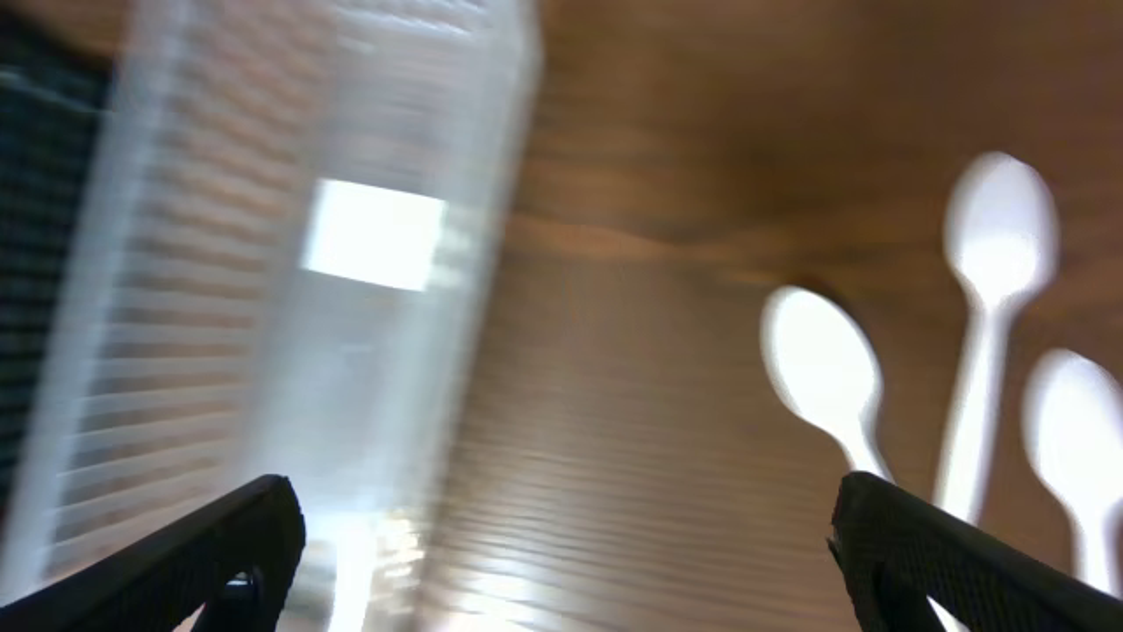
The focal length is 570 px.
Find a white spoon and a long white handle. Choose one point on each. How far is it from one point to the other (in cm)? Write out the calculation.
White spoon: at (1074, 409), depth ≈ 23.0 cm
Long white handle: at (969, 439), depth ≈ 23.5 cm
Offset in the image plane ≈ 4.2 cm
Depth offset = 23.5 - 23.0 = 0.5 cm
Straight-line distance = √(offset in the image plane² + depth offset²) = √(4.2² + 0.5²) = 4.2 cm
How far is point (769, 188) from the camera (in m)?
0.25
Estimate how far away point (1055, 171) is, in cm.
23.5
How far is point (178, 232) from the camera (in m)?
0.28
